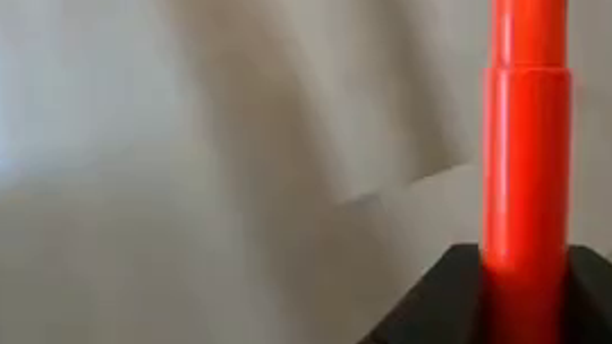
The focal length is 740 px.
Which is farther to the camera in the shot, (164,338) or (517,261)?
(164,338)

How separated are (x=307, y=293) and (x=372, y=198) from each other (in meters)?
0.041

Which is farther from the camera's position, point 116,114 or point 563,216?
point 116,114

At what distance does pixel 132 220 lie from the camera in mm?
285

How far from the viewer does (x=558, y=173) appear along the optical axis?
8.9 centimetres

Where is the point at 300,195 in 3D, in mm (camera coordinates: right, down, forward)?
(-1, 8, 258)

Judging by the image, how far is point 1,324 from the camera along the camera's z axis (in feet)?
1.018

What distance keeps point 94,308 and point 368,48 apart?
141mm

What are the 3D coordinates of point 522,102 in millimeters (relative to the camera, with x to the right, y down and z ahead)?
(27, -9, 88)

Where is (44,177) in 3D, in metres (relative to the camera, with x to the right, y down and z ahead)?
(-0.094, 0.002, 0.300)

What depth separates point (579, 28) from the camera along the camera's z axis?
218 mm

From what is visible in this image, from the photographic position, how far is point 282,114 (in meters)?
0.260

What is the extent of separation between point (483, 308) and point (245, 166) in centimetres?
18.2

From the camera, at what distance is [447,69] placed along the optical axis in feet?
0.773

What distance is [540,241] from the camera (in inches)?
3.51

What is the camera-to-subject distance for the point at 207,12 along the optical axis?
270mm

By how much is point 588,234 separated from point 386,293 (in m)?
0.070

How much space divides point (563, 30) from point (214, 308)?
0.205 meters

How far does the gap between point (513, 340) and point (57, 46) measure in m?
0.245

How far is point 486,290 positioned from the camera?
89 millimetres

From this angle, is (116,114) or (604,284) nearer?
(604,284)
